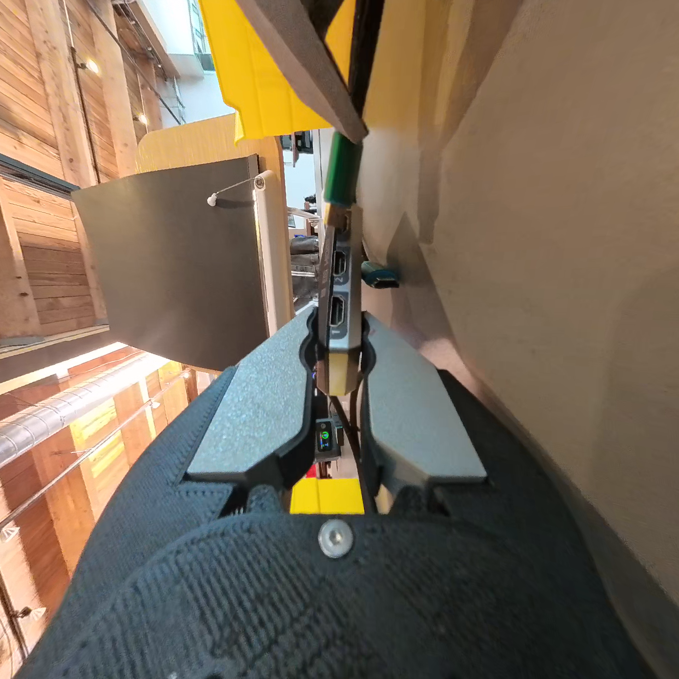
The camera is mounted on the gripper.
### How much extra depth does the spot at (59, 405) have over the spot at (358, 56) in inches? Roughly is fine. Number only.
82

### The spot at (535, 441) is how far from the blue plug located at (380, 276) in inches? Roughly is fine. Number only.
4

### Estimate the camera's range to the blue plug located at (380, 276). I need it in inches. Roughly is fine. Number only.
6

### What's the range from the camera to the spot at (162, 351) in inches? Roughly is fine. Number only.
20

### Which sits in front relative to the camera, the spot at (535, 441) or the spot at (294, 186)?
spot at (535, 441)

